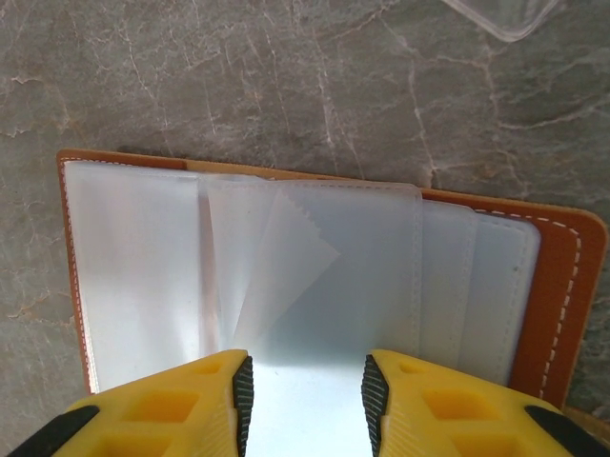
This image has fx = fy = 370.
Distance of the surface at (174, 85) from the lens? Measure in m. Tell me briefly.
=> Around 0.112 meters.
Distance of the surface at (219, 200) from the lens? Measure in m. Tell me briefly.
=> Around 0.098 meters.
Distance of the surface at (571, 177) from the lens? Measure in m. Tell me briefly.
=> Around 0.068 meters.
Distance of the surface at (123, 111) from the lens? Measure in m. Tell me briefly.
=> Around 0.127 meters.
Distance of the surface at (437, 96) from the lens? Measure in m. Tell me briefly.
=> Around 0.076 meters.
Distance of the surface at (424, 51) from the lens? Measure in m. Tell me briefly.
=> Around 0.076 meters.
